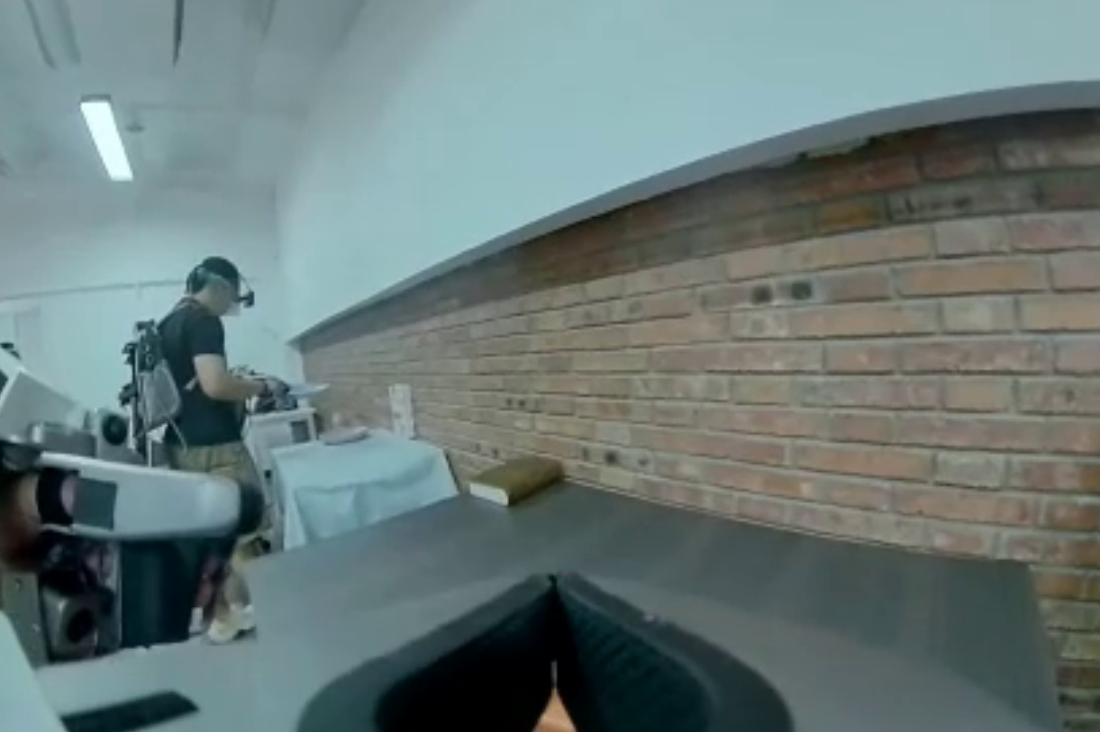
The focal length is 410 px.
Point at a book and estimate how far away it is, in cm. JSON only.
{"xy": [506, 484], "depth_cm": 99.1}
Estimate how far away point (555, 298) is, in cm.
104.8
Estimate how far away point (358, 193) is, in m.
1.70
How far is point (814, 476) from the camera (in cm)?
64.0
